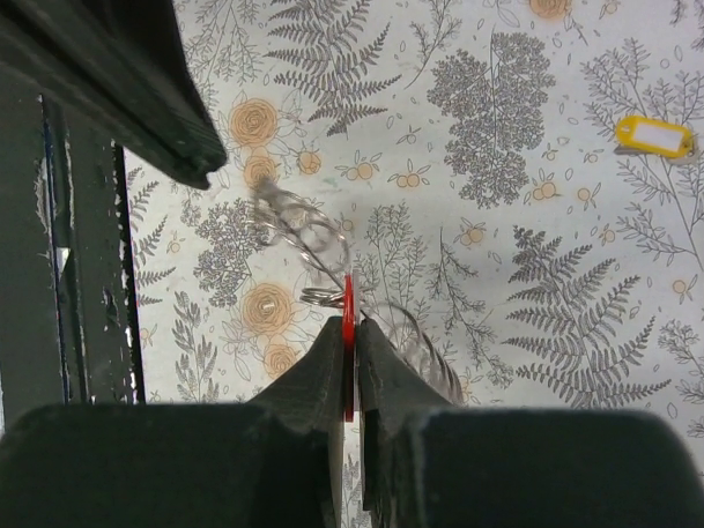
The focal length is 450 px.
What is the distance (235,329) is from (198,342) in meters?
0.032

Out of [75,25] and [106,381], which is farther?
[106,381]

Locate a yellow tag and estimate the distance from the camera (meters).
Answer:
(653,134), 0.308 meters

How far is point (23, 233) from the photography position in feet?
1.243

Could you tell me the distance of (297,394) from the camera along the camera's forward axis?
0.274 ft

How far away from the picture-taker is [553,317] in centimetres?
31.2

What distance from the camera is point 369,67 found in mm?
348

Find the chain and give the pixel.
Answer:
(312, 237)

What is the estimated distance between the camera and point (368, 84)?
1.139ft

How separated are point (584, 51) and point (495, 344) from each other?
220 millimetres

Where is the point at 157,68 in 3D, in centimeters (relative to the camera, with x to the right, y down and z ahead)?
(-4.4, -4.4, 10.3)

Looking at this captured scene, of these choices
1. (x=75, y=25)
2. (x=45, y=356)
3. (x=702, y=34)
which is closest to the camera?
(x=75, y=25)

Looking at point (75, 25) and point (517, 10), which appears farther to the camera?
point (517, 10)

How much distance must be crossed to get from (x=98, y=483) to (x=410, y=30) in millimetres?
374

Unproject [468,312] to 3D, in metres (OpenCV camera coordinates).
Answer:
(0.083, 0.035, 0.321)

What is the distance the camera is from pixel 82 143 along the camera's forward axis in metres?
0.381

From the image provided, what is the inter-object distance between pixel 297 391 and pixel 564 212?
0.946 ft

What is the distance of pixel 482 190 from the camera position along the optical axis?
12.88 inches

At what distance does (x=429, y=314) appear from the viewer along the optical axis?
1.068ft

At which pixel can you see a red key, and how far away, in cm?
(350, 321), 12.7 cm
